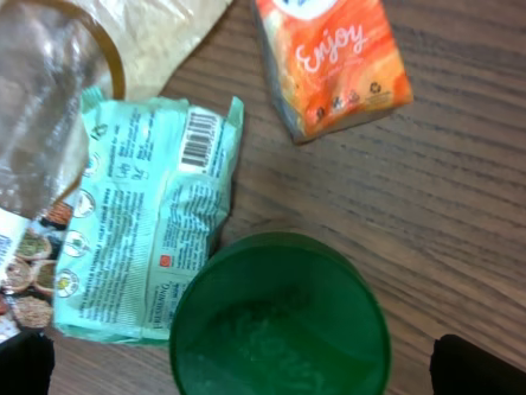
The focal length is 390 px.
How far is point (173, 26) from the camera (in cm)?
17.8
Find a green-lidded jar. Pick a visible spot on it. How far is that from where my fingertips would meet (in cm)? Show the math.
Where the fingertips would meet: at (248, 352), depth ≈ 9.5 cm
Green-lidded jar: at (282, 351), depth ≈ 11.3 cm
Forward = object depth - fingertip depth = 11.3 - 9.5 = 1.8 cm
Right of the fingertips ≈ 1.0 cm
Down from the fingertips ≈ 0.6 cm
Straight-line distance = sqrt(forward^2 + right^2 + down^2) = sqrt(1.8^2 + 1.0^2 + 0.6^2) = 2.1 cm
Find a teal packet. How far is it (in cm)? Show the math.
Position in the image: (151, 211)
Opposite edges: (126, 341), (164, 99)
Span in the image = sqrt((164 - 126)^2 + (341 - 99)^2) = 245 px
Actual span ≈ 11.3 cm
Depth = focal length * actual span / span in the image = 390 * 11.3 / 245 = 18.0 cm
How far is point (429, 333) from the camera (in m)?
0.191
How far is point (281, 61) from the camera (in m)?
0.168
